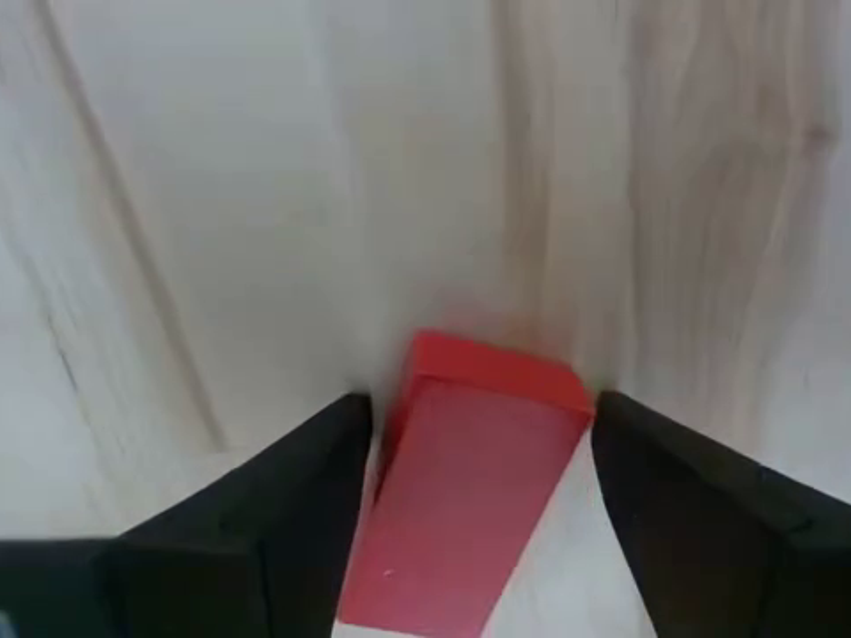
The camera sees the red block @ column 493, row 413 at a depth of 86 millimetres.
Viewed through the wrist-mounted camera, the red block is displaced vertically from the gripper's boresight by 13 millimetres up.
